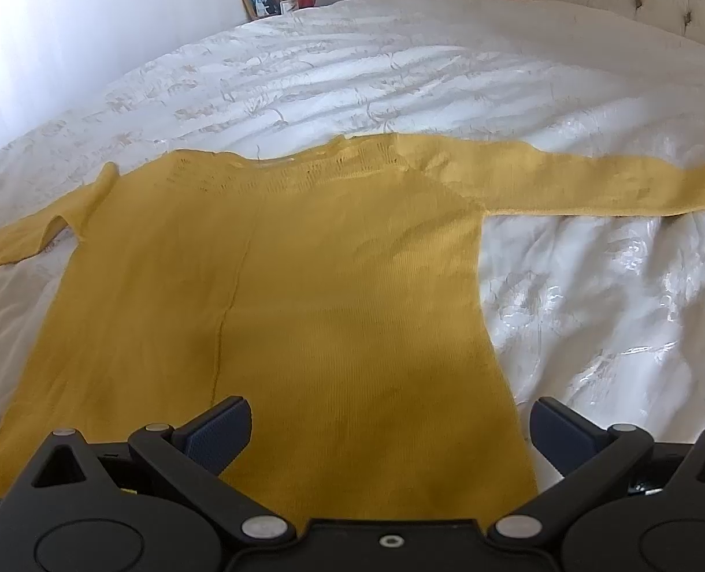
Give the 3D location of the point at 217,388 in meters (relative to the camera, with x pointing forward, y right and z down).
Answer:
(0.275, -0.092, 0.068)

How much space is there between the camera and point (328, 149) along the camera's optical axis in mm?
491

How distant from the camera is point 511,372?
26.9 cm

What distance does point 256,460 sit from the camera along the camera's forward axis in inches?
9.36

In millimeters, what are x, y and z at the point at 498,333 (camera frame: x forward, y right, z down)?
(292, 103, 33)

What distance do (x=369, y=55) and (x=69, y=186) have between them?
549 millimetres

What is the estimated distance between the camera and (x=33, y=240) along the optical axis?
429 mm

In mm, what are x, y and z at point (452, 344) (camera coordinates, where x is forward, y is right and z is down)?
(282, 67, 39)

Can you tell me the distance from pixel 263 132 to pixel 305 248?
260 millimetres

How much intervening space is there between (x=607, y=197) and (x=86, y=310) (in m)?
0.520

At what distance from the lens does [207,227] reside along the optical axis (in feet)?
1.339

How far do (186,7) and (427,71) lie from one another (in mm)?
1404

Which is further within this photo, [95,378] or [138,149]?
[138,149]

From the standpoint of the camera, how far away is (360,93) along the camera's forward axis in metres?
0.594

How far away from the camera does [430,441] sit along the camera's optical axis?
0.769 ft

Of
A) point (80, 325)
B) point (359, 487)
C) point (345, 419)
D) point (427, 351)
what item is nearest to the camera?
point (359, 487)

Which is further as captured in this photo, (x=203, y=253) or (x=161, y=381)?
(x=203, y=253)

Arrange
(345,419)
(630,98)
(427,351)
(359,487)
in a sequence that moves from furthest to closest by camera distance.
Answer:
(630,98) → (427,351) → (345,419) → (359,487)

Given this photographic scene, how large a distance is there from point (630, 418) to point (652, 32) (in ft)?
3.426

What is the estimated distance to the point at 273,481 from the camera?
0.228m

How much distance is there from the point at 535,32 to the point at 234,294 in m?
0.860

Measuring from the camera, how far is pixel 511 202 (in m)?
0.393

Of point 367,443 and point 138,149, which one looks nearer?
point 367,443
